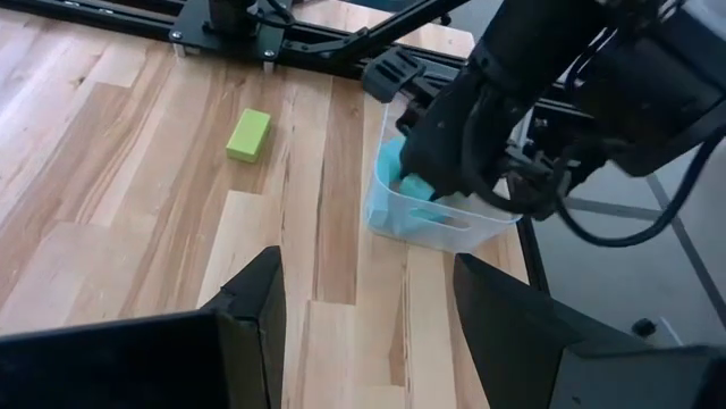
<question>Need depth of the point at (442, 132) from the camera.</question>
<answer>Approximately 28.5 centimetres</answer>
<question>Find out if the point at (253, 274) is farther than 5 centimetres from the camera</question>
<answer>Yep</answer>
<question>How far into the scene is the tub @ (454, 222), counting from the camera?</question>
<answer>Approximately 32.9 centimetres</answer>
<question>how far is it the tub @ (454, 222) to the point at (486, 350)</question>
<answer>Approximately 25.3 centimetres</answer>
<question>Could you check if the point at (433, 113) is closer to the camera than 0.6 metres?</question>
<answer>Yep</answer>
